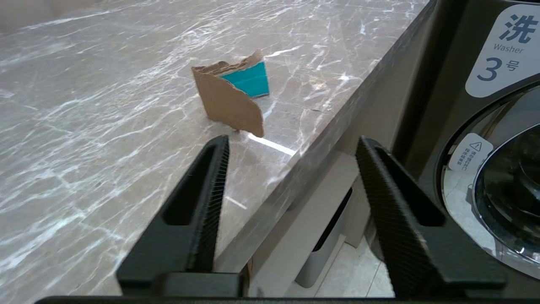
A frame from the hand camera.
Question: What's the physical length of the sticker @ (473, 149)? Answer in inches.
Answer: Approx. 3.4 in.

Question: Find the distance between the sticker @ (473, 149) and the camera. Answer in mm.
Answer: Approx. 538 mm.

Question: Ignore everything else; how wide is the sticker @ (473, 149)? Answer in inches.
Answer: Approx. 2.4 in.

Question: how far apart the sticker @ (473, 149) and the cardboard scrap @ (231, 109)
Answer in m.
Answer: Approx. 0.557 m.

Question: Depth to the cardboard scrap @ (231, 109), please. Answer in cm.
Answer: Approx. 18.7 cm.

